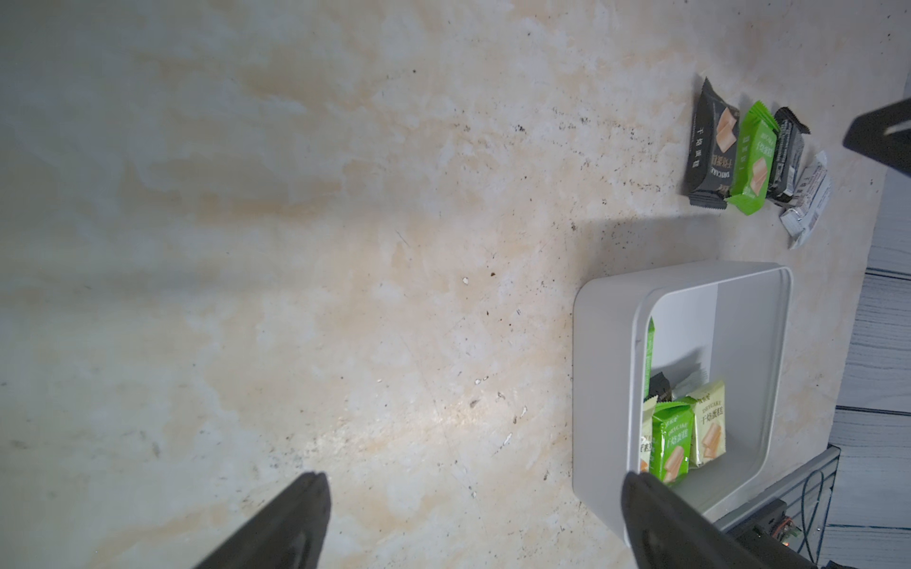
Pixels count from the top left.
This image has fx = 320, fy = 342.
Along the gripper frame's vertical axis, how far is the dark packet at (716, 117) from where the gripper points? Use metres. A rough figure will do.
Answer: 0.09 m up
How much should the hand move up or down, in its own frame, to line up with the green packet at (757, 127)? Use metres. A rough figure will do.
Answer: 0.08 m up
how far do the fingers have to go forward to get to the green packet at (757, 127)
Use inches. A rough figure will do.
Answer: 10 in
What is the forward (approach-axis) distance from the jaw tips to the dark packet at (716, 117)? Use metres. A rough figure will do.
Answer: 0.22 m
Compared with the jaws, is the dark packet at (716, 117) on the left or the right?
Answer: right
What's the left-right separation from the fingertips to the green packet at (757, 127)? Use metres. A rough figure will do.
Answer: 0.26 m right
